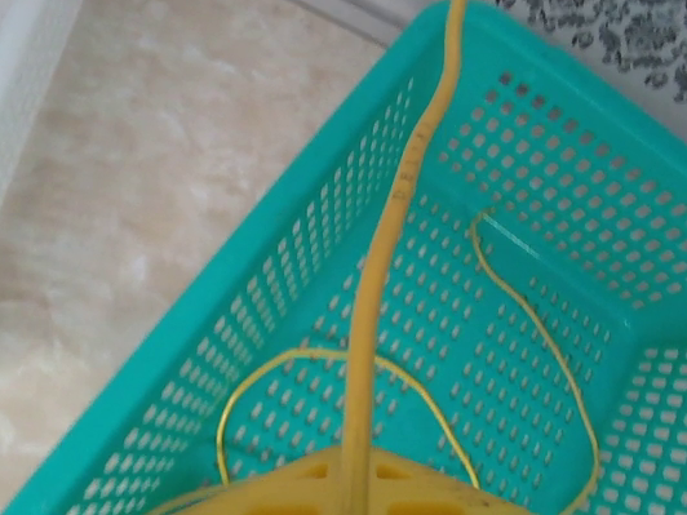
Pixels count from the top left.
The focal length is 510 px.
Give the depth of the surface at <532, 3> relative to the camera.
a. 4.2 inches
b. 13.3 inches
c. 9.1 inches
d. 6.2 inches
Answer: b. 13.3 inches
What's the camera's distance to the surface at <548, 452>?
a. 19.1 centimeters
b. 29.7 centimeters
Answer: b. 29.7 centimeters
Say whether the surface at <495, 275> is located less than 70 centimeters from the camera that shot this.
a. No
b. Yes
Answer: b. Yes
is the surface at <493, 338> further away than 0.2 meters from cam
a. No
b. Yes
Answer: b. Yes
